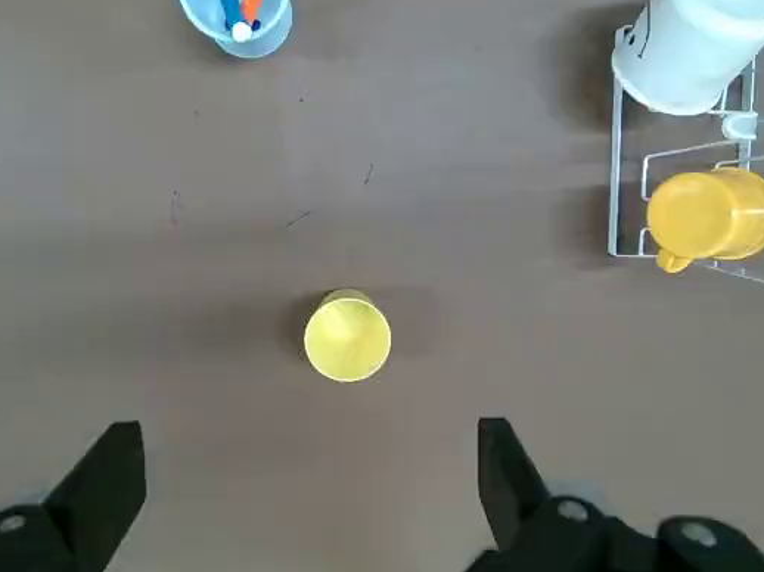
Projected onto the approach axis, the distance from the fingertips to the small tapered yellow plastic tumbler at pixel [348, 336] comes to 37 centimeters.
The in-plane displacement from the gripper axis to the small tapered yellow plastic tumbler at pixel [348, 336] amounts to 1 centimeter to the right and 9 centimeters down.
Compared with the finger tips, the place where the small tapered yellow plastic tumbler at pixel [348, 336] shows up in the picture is higher.
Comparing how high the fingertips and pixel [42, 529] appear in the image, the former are higher.
